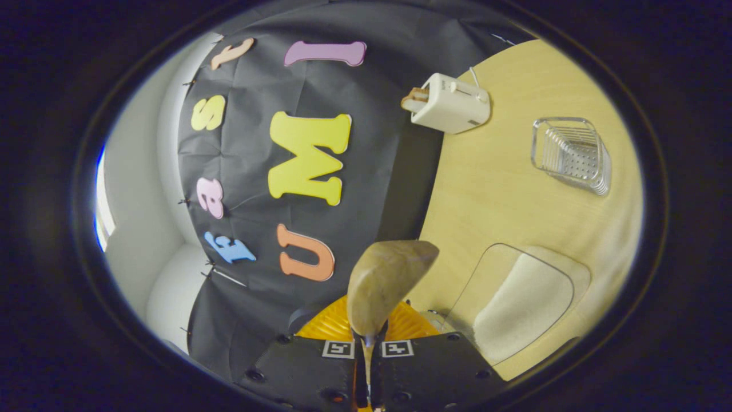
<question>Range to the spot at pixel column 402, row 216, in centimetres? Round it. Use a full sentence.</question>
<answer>The camera is separated from the spot at pixel column 402, row 216 by 72 cm.</answer>
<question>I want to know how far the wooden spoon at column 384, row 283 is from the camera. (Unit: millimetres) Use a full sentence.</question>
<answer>The wooden spoon at column 384, row 283 sits 84 mm from the camera.</answer>
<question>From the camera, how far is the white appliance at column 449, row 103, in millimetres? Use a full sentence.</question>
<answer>Measured from the camera, the white appliance at column 449, row 103 is 312 mm away.</answer>
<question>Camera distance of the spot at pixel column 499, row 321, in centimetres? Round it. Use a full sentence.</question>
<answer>The estimated depth of the spot at pixel column 499, row 321 from the camera is 25 cm.</answer>
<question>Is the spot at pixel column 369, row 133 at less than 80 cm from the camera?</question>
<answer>Yes.</answer>
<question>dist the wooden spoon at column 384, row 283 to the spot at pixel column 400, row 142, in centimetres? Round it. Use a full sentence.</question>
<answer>The straight-line distance between the wooden spoon at column 384, row 283 and the spot at pixel column 400, row 142 is 60 cm.</answer>
